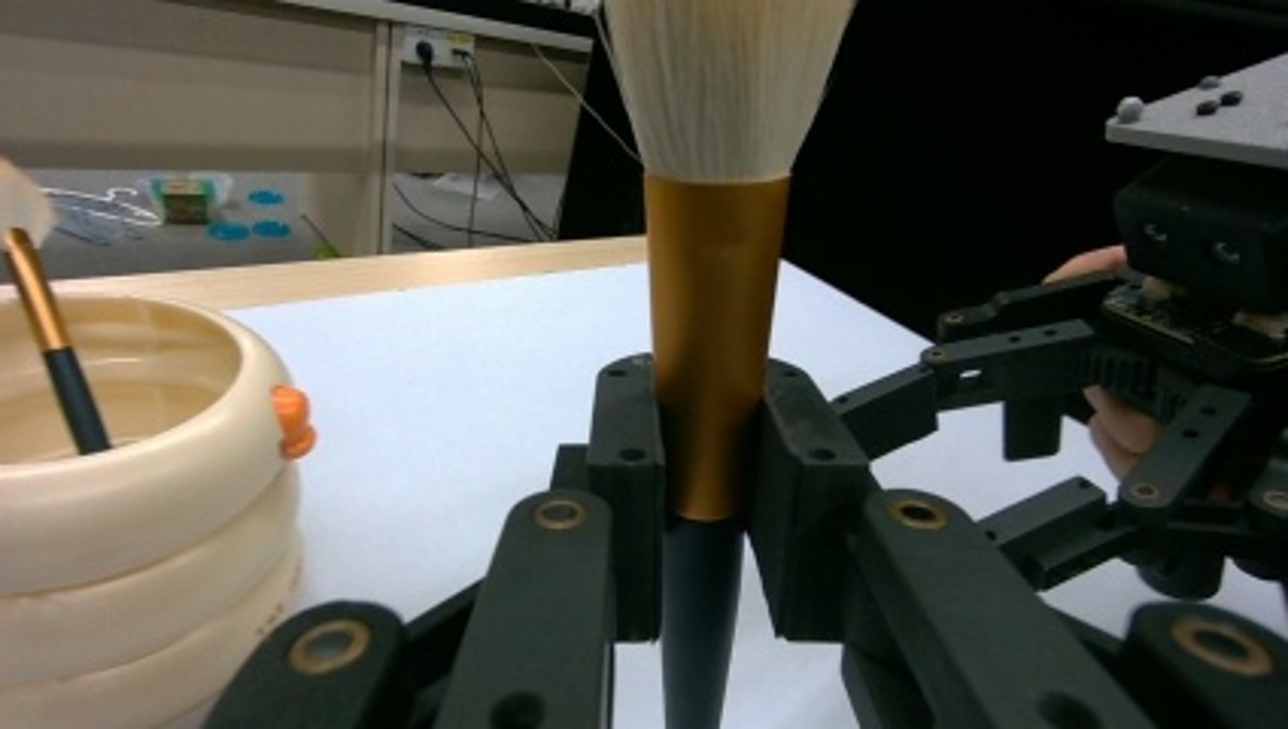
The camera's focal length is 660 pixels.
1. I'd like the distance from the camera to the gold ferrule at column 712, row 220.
7.7 cm, roughly.
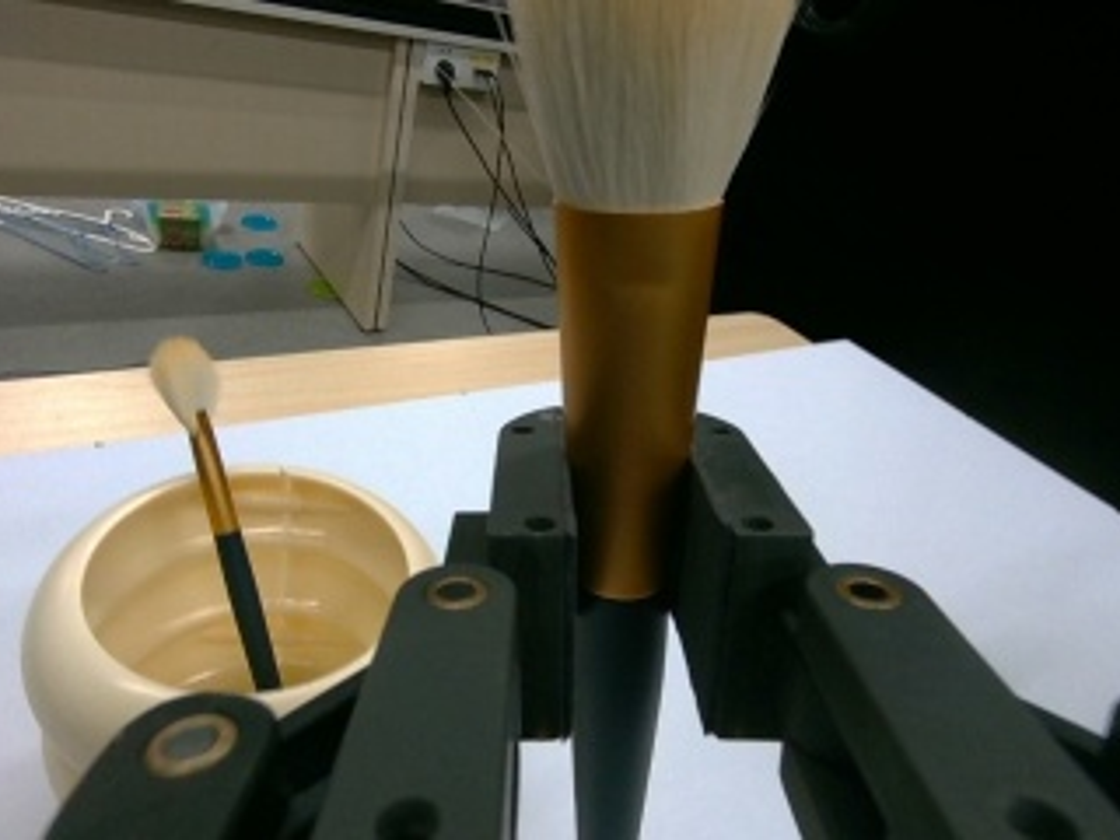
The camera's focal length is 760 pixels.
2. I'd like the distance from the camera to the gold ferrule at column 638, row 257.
7.8 cm, roughly.
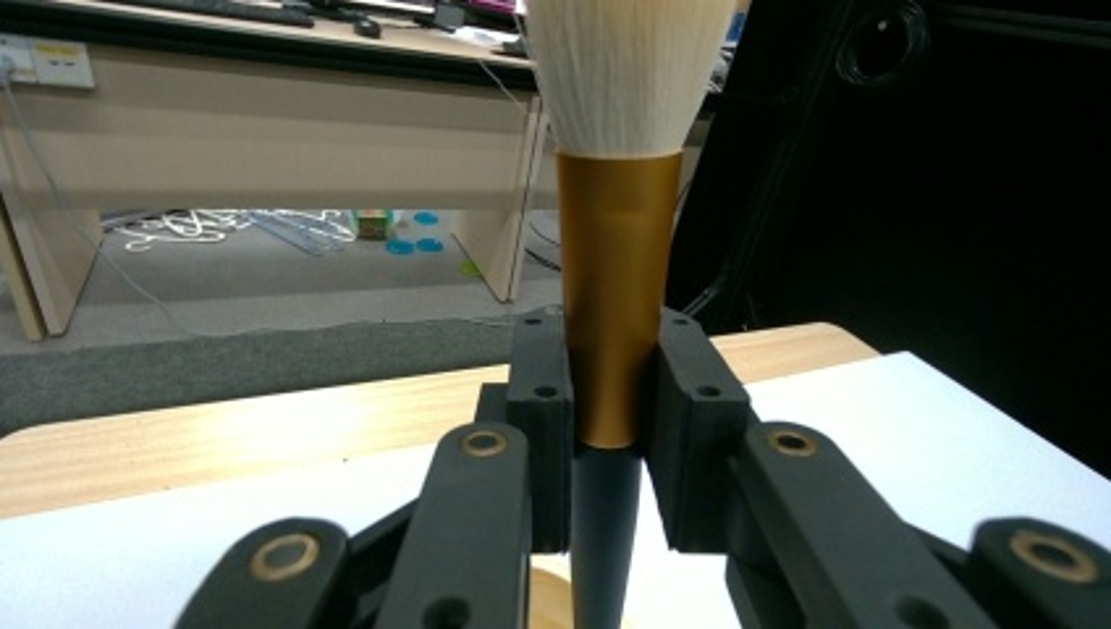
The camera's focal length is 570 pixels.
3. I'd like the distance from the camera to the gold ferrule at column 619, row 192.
7.8 cm, roughly.
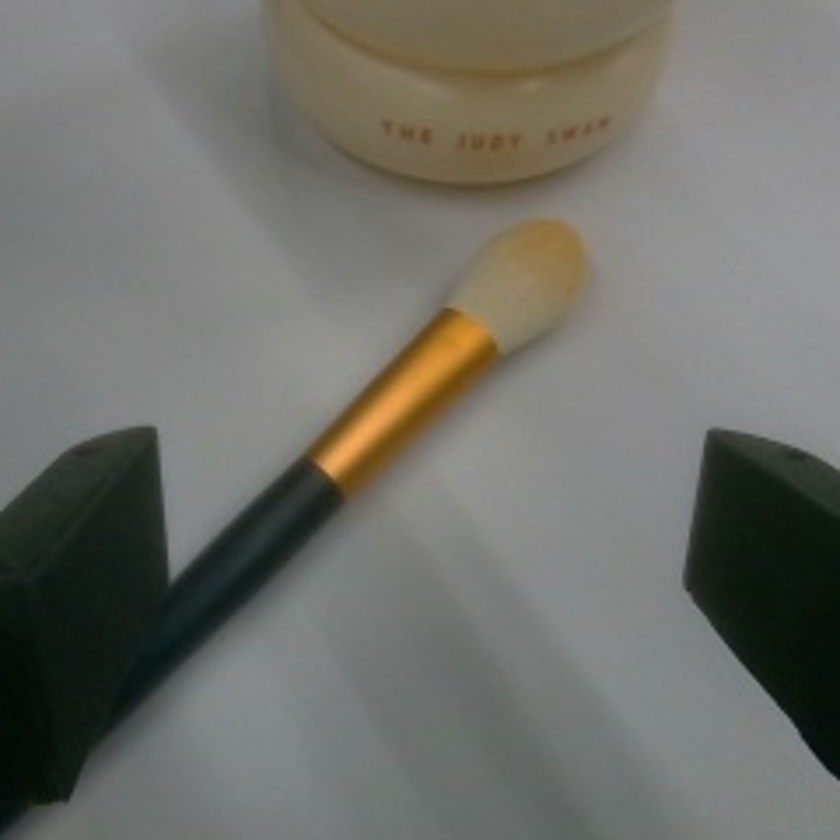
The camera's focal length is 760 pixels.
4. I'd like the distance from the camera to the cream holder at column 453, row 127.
16.7 cm, roughly.
